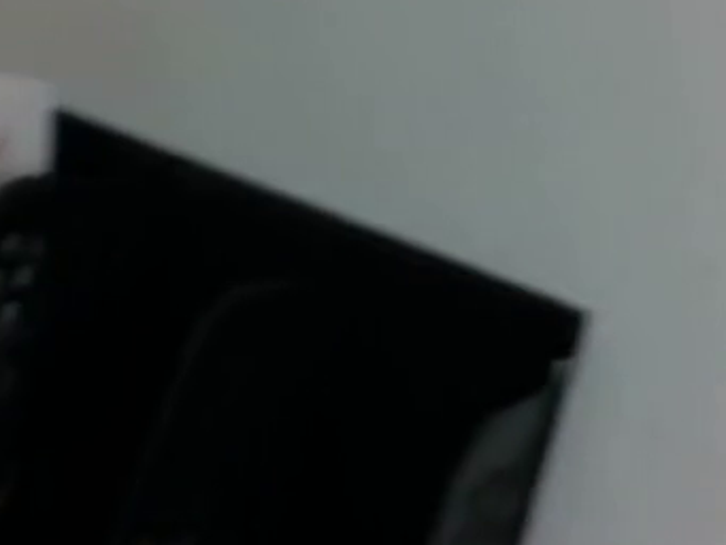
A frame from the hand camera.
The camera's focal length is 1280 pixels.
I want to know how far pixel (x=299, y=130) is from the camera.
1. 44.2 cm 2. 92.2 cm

1

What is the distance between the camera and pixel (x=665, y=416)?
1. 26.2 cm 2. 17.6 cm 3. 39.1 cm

3

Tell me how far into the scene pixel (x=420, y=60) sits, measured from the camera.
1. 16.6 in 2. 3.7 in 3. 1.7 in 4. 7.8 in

1

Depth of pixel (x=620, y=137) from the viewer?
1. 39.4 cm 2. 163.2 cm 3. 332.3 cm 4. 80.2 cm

1

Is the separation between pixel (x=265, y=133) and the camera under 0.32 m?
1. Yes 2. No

2

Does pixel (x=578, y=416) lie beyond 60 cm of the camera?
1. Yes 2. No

2

